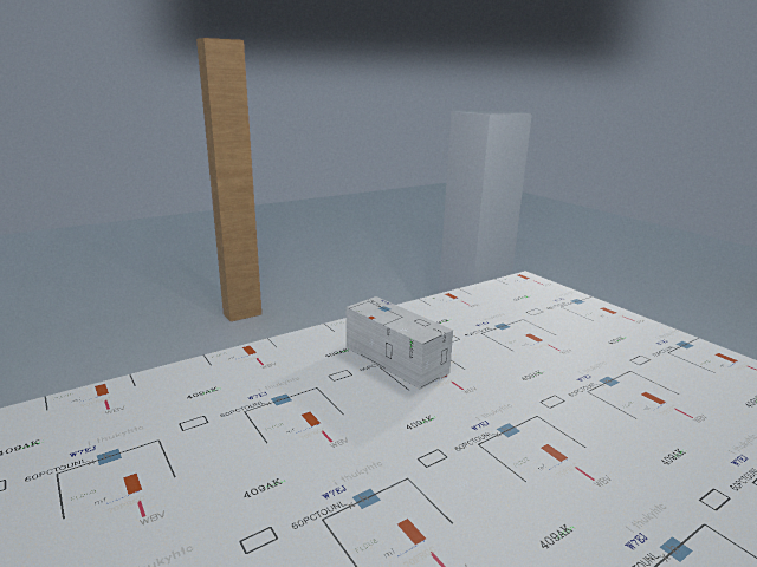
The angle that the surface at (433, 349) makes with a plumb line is 0°.
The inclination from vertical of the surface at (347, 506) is 90°.
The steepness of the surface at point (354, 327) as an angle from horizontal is 90°.
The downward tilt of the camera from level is 22°.
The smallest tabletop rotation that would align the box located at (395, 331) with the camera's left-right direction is 47°.
